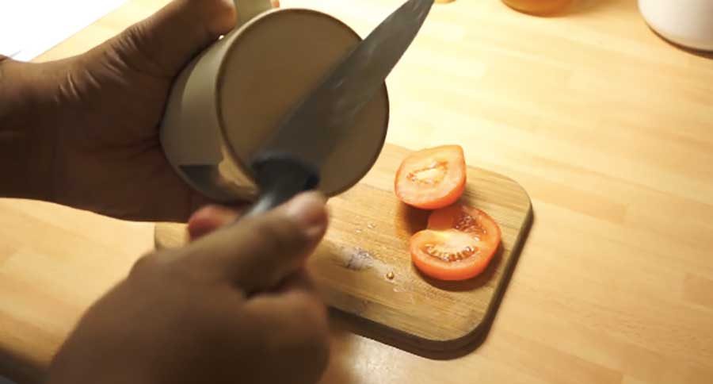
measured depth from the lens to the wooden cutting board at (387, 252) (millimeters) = 730
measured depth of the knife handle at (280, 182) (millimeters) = 569
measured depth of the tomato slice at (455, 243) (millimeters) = 714
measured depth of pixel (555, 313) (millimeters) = 698
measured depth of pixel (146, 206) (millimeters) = 753
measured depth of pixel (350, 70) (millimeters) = 606
